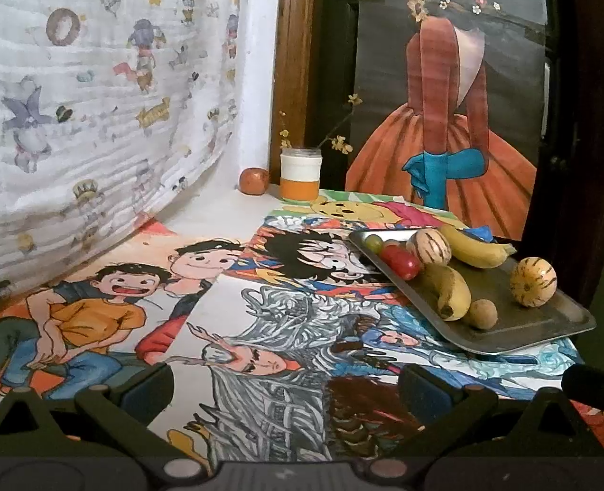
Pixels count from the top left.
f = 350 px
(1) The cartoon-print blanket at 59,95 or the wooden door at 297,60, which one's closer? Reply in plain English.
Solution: In the comparison between the wooden door at 297,60 and the cartoon-print blanket at 59,95, the closer to the camera is the cartoon-print blanket.
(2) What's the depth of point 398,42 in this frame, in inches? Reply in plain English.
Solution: Point 398,42 appears at a camera distance of 33.6 in.
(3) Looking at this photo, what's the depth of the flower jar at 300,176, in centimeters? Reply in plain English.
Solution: The range from the camera to the flower jar at 300,176 is 68.2 cm.
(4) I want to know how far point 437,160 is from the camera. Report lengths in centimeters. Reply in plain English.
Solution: Looking through the camera, point 437,160 is about 94.3 cm away.
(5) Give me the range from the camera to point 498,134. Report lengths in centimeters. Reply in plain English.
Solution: From the lens, point 498,134 is about 89.2 cm away.
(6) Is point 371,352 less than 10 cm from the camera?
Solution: No.
